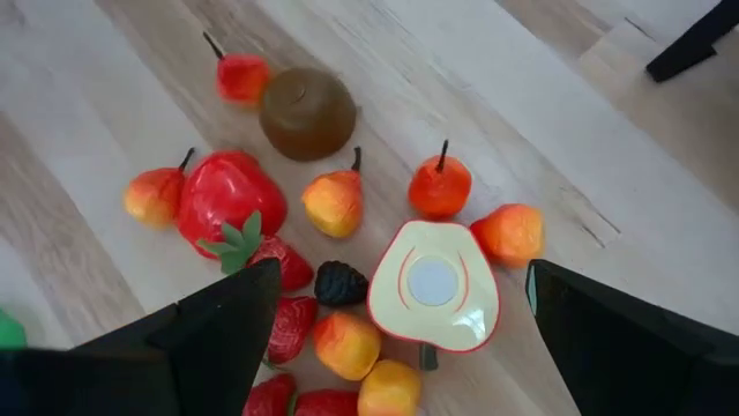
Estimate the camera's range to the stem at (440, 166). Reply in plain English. The image puts the stem at (440, 166) at a depth of 0.161 m.
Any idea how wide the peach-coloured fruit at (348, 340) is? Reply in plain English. The peach-coloured fruit at (348, 340) measures 0.031 m across.
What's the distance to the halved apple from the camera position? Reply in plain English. From the look of it, the halved apple is 0.161 m from the camera.
